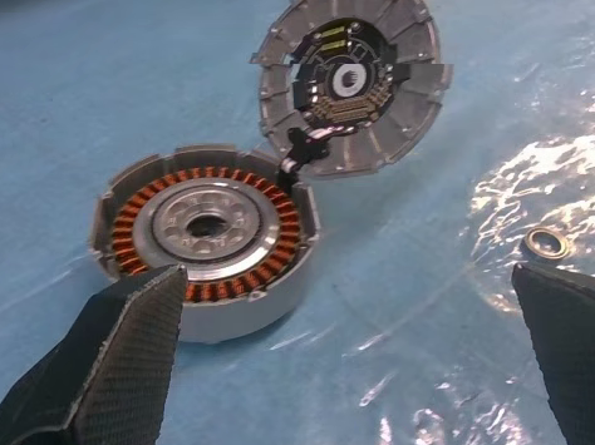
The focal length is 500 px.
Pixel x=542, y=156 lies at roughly 0.303 metres from the camera.
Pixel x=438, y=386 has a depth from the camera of 0.194 metres.
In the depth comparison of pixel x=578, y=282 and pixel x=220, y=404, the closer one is pixel x=578, y=282.
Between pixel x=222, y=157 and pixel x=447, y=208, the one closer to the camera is pixel x=222, y=157.
